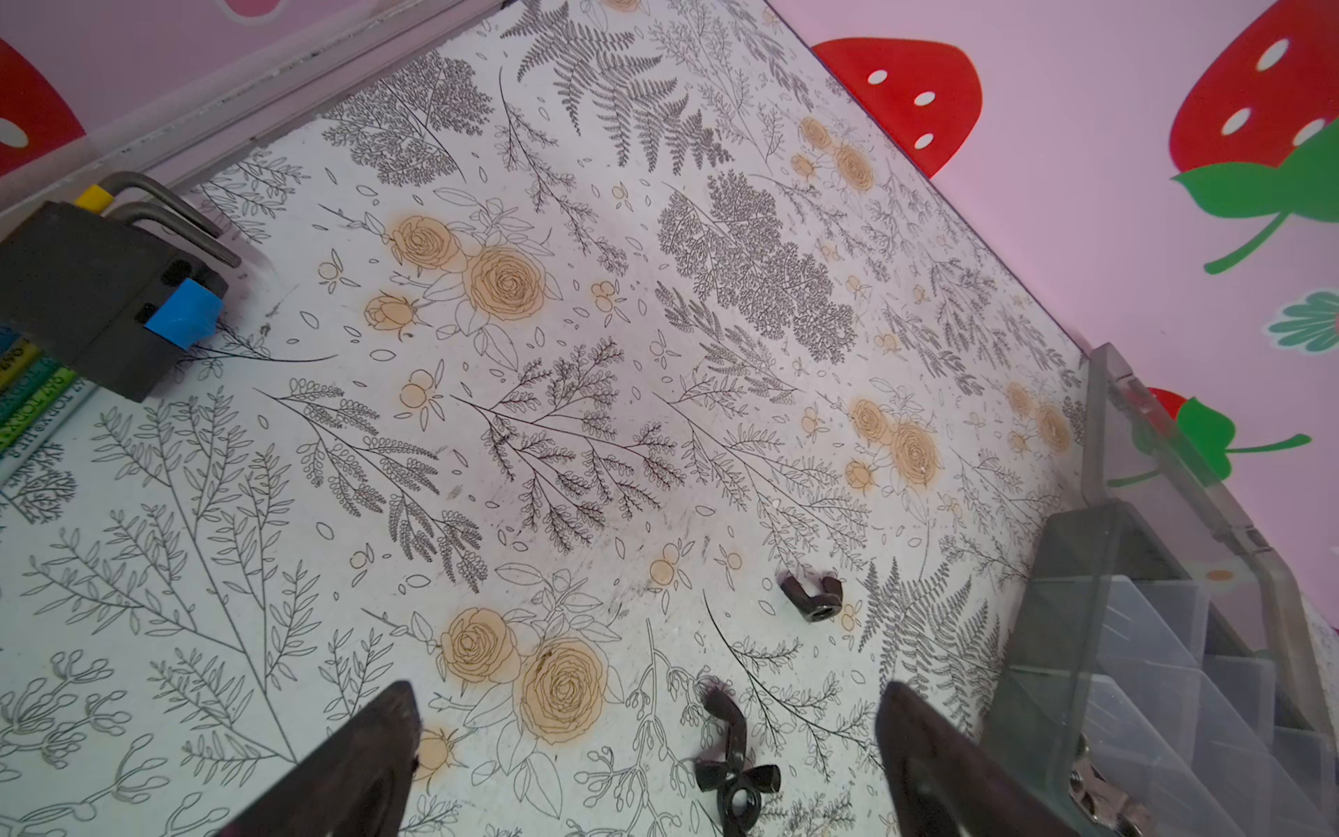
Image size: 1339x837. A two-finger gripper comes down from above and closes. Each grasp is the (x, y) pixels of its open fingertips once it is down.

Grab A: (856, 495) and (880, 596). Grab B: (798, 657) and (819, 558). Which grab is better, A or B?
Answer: B

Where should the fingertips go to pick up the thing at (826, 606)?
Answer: [[773, 642], [832, 559]]

